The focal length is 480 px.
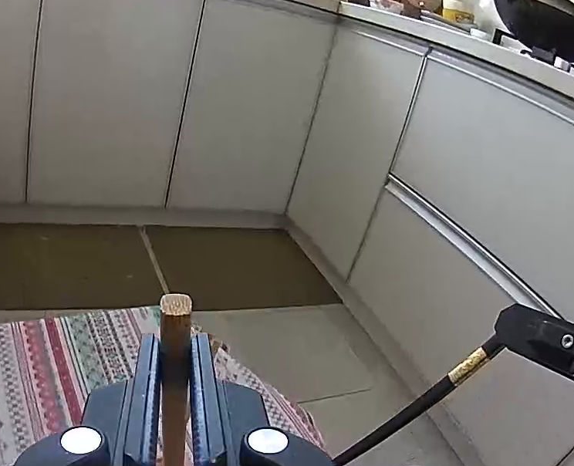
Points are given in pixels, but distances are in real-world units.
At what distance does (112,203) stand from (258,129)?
469mm

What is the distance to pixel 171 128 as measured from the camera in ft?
4.040

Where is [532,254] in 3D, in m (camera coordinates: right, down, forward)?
(0.454, 0.039, 0.787)

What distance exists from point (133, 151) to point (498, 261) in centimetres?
93.6

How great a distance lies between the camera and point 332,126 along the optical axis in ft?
4.363

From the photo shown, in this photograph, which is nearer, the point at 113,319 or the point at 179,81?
the point at 113,319

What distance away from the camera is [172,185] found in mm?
1331

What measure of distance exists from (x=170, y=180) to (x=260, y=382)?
32.67 inches

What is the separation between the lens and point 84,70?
3.416 feet

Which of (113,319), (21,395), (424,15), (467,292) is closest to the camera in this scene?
(21,395)

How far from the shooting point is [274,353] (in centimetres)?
108.3

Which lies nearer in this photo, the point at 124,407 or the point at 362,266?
the point at 124,407

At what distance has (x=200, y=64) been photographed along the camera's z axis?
1174 mm

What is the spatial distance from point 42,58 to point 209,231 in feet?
2.390

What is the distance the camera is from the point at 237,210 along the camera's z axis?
4.854 ft

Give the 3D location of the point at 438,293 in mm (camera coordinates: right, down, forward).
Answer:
(332, 127, 991)

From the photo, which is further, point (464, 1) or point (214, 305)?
point (464, 1)

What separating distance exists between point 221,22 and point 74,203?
63.6 centimetres

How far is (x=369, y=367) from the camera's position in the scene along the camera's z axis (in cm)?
113.7

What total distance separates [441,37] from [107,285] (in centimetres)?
97.0

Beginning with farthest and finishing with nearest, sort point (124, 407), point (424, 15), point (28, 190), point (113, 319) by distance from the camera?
point (424, 15) > point (28, 190) > point (113, 319) > point (124, 407)

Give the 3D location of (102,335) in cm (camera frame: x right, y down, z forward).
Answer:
(-24.2, 13.8, 58.9)

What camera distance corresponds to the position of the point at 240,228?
153.6 cm
